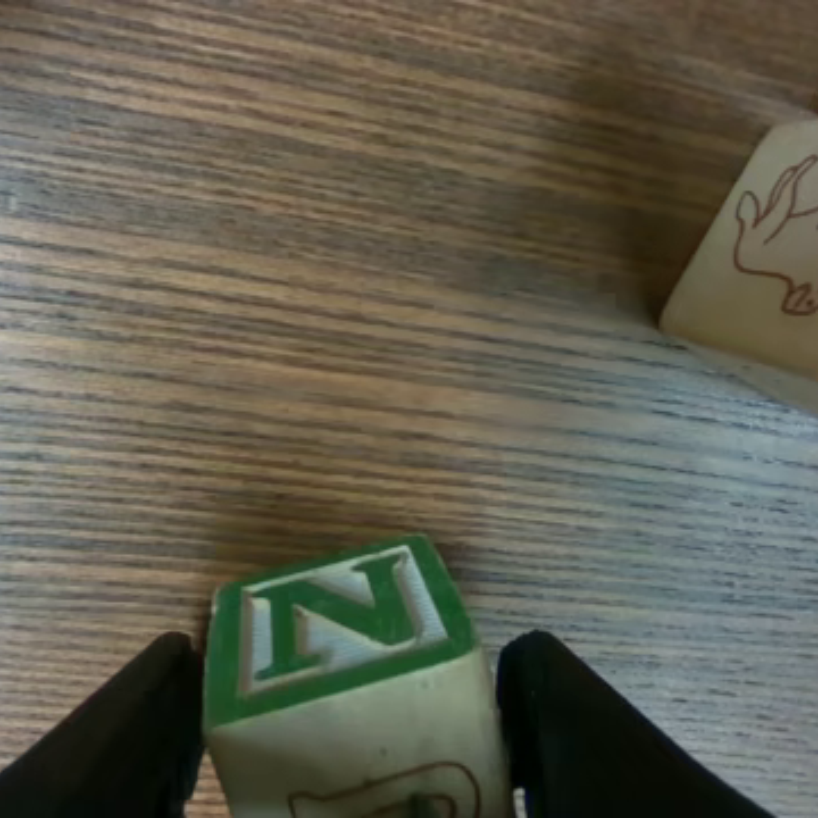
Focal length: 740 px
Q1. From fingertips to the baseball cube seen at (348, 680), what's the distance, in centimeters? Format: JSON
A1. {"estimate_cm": 2.2}

